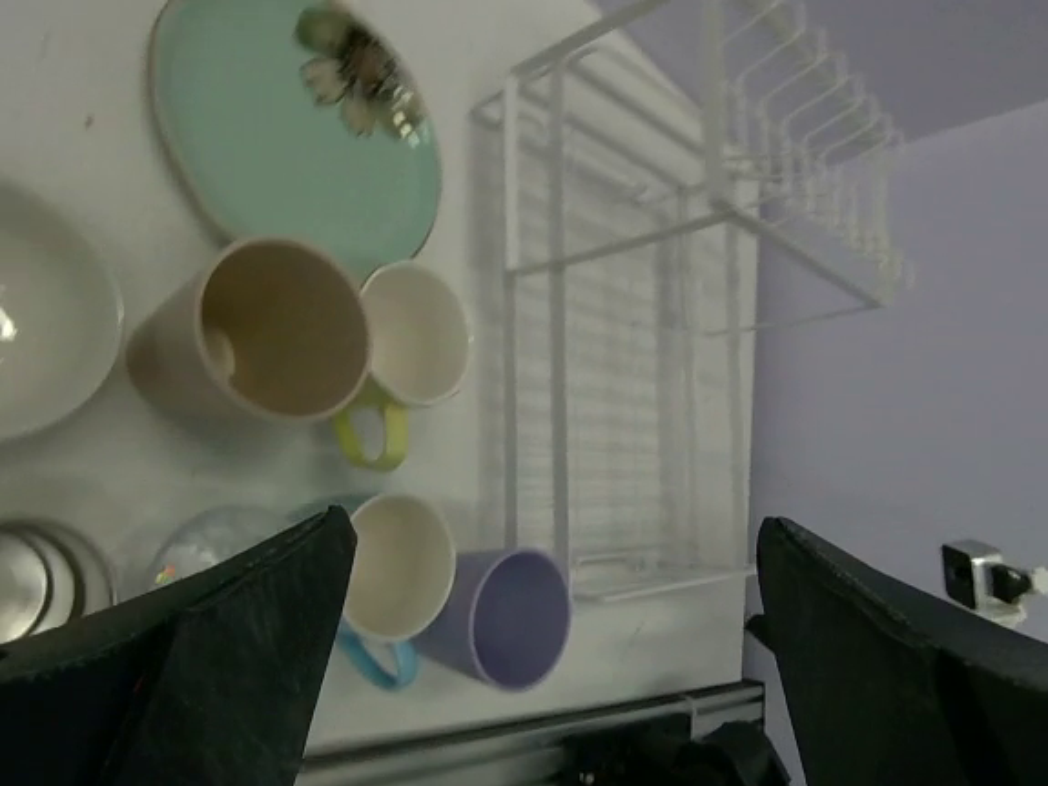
Input: Is the tan cup located at x=261, y=338 closer to the image's left edge than to its right edge?
Output: yes
Input: Turn this picture through a full turn: is the white bowl located at x=62, y=314 then on the left or right of it?
Output: left
Input: Because of the white bowl located at x=62, y=314, which side of the frame is the safe lane, left or right?
Output: right
Input: When the tan cup located at x=261, y=338 is pulled away from the cream mug located at x=420, y=327, which side of the tan cup located at x=261, y=338 goes last, right or left?
Output: right
